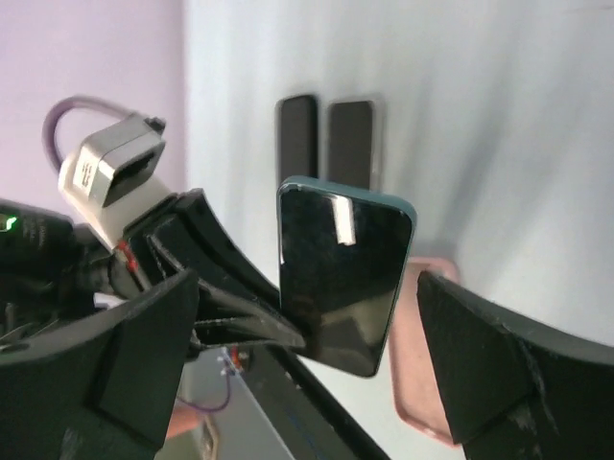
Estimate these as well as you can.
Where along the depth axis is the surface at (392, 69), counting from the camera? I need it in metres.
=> 0.312 m
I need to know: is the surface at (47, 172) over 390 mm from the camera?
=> yes
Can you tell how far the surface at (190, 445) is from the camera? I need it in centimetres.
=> 113.6 cm
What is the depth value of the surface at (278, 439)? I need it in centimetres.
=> 58.3 cm
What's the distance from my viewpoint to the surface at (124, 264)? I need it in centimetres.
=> 23.0 cm
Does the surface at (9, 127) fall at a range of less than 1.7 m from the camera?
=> yes
